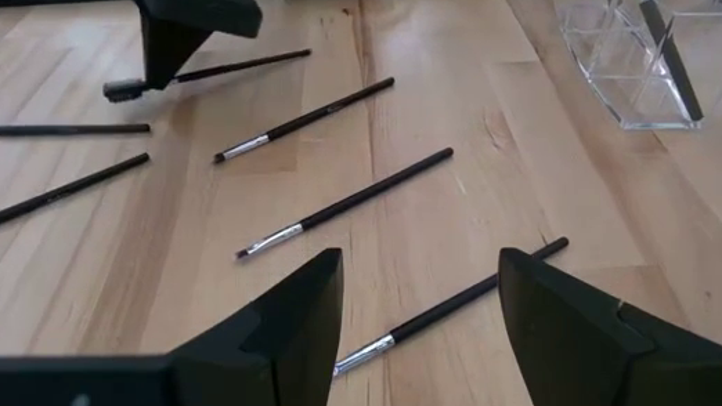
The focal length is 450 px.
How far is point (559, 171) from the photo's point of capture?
260 millimetres

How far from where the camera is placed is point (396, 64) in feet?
1.133

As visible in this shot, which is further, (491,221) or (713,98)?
(713,98)

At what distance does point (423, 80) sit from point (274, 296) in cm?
27.9

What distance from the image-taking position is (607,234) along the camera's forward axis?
0.749 ft

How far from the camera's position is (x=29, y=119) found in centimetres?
32.4

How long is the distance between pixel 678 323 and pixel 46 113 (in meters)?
0.408

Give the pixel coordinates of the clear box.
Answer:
(663, 36)

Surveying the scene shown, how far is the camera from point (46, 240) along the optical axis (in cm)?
24.9

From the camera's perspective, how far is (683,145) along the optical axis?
26.8 cm

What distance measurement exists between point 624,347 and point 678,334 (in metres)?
0.010

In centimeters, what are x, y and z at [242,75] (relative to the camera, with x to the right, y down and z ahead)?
(-9.0, -9.8, 34.6)

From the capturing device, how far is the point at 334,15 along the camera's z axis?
0.403m

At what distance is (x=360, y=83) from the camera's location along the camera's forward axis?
0.331 m

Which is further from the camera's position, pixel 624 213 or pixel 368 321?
pixel 624 213

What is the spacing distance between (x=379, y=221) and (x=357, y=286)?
0.136ft

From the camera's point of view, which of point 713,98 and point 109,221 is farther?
point 713,98

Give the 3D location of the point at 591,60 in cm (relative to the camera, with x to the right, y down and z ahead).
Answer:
(17.9, -11.1, 33.4)
